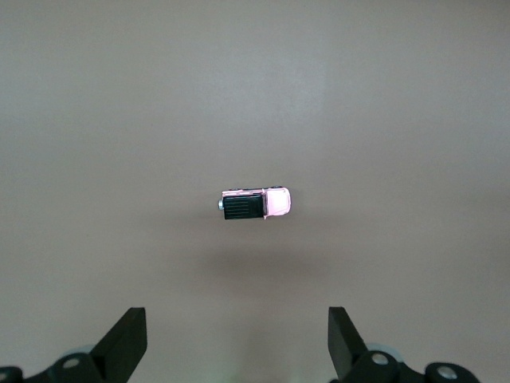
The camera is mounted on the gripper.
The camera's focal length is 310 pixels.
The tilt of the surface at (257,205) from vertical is 82 deg.
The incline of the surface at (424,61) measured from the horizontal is 0 deg.
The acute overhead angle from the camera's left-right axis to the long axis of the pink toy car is 2 deg.
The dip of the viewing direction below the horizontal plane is 81 deg.
